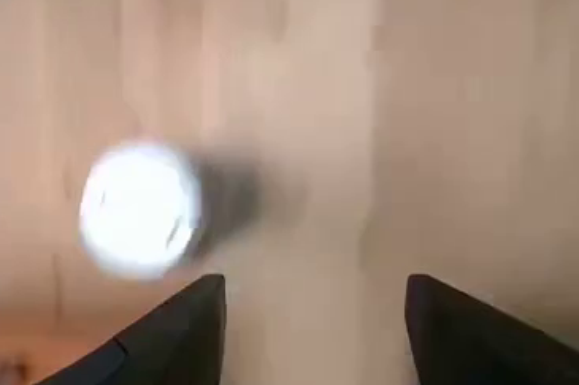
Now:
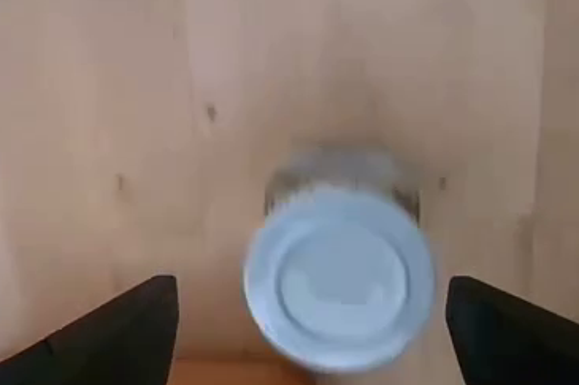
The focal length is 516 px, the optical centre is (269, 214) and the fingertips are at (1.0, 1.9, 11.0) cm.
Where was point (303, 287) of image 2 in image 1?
[107, 208]
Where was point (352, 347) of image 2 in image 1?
[140, 256]
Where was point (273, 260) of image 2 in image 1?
[99, 185]
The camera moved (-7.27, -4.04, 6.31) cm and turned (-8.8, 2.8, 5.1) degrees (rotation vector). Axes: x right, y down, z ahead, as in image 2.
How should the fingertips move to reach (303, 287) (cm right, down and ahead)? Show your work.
Match in image 1: (107, 208)
Lens distortion: small
Without the rotation = (107, 208) rotated by (8.8, -2.8, -5.1) degrees = (73, 143)
Disparity in x = 73 - 303 = -230 px
Pixels from centre = 73 - 269 = -196 px
Depth = (focal length * move right - pixels from centre * move ahead) / disparity = (516 * (-7.27) - (-196) * 6.31) / (-230) = (-3751.32 - (-1236.76)) / (-230) = -2514.56 / (-230) = 10.9 cm
Right of the camera = (x - centre x) * depth / focal length = (303 - 269) * 10.9 / 516 = 0.7 cm
Down from the camera = (y - centre y) * depth / focal length = (287 - 214) * 10.9 / 516 = 1.5 cm
Offset = (right, down, depth) - fingertips = (0.7, 1.5, 10.9) - (1.0, 1.9, 11.0) = (-0.3, -0.4, -0.1) cm
Between the fingers? yes
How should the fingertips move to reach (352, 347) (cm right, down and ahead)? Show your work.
Match in image 1: (140, 256)
Lens distortion: small
Without the rotation = (140, 256) rotated by (8.8, -2.8, -5.1) degrees = (114, 189)
Disparity in x = 114 - 352 = -238 px
Pixels from centre = 114 - 269 = -155 px
Depth = (focal length * move right - pixels from centre * move ahead) / disparity = (516 * (-7.27) - (-155) * 6.31) / (-238) = (-3751.32 - (-978.05)) / (-238) = -2773.27 / (-238) = 11.7 cm
Right of the camera = (x - centre x) * depth / focal length = (352 - 269) * 11.7 / 516 = 1.9 cm
Down from the camera = (y - centre y) * depth / focal length = (347 - 214) * 11.7 / 516 = 3.0 cm
Offset = (right, down, depth) - fingertips = (1.9, 3.0, 11.7) - (1.0, 1.9, 11.0) = (0.9, 1.1, 0.7) cm
Between the fingers? maybe
